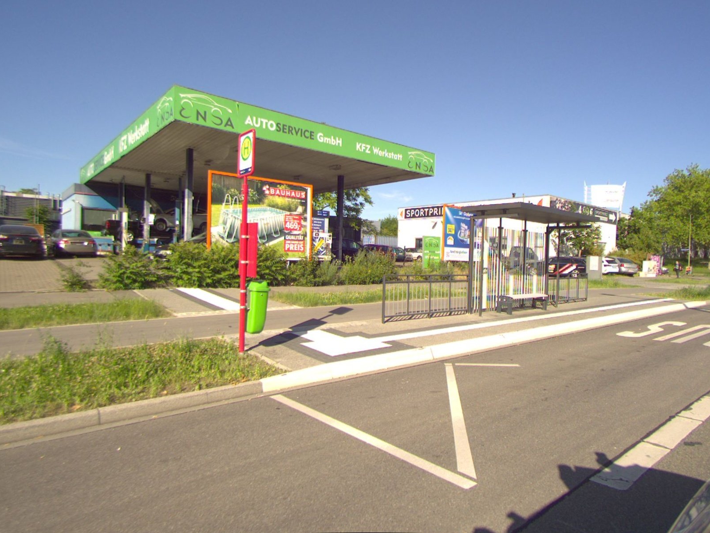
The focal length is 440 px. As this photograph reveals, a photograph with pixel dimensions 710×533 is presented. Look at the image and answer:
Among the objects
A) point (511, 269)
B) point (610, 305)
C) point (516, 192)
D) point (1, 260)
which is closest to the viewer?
point (511, 269)

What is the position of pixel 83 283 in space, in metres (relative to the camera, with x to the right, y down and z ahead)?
(-7.10, 0.43, 11.79)

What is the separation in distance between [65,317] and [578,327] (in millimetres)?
10752

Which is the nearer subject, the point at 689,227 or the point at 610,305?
the point at 610,305

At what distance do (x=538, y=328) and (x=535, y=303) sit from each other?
3.64m

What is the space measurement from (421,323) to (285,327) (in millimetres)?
2785

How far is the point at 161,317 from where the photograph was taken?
28.5ft

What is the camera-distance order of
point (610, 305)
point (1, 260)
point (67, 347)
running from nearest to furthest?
point (67, 347)
point (610, 305)
point (1, 260)

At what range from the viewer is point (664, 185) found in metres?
76.0

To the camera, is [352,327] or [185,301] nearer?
[352,327]

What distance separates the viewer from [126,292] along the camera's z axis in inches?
464

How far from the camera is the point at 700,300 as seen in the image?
662 inches

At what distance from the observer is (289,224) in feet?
51.7

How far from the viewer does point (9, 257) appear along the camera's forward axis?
20656mm

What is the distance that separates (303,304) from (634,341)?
285 inches

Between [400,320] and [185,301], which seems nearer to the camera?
[400,320]

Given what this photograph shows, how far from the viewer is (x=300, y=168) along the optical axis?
22.7 m

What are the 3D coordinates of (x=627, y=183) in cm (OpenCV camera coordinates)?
(4912, -1438, 7762)

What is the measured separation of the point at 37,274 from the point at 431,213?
38.2 meters

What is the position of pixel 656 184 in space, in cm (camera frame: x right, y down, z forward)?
(5374, -1405, 7655)

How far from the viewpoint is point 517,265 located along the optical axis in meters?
12.1

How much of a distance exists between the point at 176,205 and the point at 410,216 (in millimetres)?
31316

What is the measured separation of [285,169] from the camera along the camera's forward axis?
22.9m
